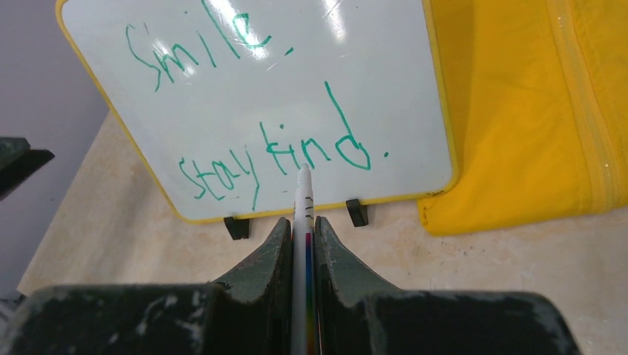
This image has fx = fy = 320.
How much farther than the white marker at 302,200 is the surface at 385,68 from the camera in inches? Number only.
3.9

how much deeper in the frame is the surface at 355,226 than the surface at 478,255
Give it in inches. Number only.
1.9

10 in: is the surface at 26,26 farther than that from the camera? Reply YES or NO.
YES

